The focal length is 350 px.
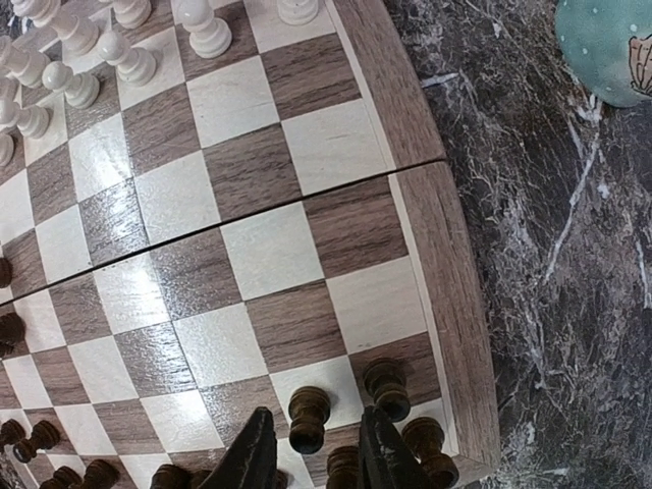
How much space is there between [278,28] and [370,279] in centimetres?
10.2

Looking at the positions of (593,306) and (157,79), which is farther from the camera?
(593,306)

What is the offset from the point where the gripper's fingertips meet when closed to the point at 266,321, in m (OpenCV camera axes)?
(-0.018, -0.024, 0.030)

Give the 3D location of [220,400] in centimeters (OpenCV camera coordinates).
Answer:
(-3.8, 6.2, 12.7)

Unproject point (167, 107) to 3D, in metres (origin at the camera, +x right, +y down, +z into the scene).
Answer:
(-0.058, -0.053, 0.120)

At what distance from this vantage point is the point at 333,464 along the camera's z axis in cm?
12.0

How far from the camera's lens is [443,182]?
0.118m

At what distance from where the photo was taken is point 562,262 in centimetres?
14.3

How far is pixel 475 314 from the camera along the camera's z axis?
120 millimetres

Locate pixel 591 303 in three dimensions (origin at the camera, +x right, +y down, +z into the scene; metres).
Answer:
(0.145, 0.030, 0.143)

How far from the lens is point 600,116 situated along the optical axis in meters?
0.137

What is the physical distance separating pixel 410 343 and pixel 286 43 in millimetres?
122

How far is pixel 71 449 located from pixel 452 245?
21.1 cm

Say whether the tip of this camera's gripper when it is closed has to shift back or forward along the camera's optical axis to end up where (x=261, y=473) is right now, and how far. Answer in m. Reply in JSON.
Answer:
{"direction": "back", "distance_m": 0.020}

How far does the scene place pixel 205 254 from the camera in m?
0.123

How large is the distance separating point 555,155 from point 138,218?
7.48 inches

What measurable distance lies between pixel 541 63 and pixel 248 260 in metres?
0.172

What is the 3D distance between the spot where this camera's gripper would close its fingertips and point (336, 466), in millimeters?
42

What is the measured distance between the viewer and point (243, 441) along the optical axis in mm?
73

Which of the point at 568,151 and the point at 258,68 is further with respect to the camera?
the point at 568,151

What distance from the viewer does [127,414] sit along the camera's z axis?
129 mm

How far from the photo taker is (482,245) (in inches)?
5.68

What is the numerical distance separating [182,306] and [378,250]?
7.5 cm

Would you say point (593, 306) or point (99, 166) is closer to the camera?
point (99, 166)

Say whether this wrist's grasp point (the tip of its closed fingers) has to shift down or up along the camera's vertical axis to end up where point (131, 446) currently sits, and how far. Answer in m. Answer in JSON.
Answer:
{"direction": "down", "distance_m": 0.043}
